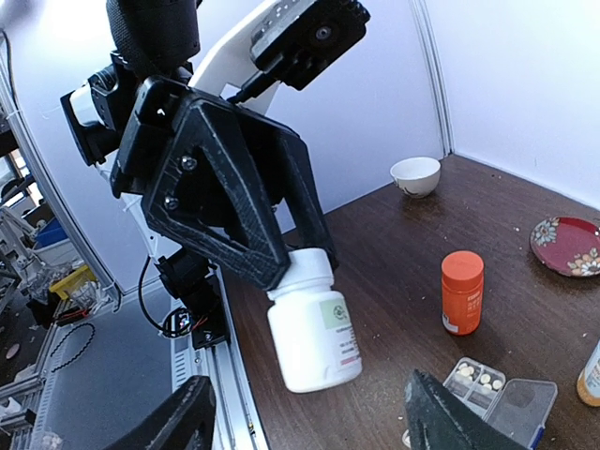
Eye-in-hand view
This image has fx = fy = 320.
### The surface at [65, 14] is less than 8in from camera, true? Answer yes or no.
no

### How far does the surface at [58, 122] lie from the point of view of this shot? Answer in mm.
530mm

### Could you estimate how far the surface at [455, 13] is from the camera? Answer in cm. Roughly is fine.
60cm

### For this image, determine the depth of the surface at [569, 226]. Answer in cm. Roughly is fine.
43cm

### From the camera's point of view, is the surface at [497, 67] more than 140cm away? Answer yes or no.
no

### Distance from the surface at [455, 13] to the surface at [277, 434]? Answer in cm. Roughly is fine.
92cm

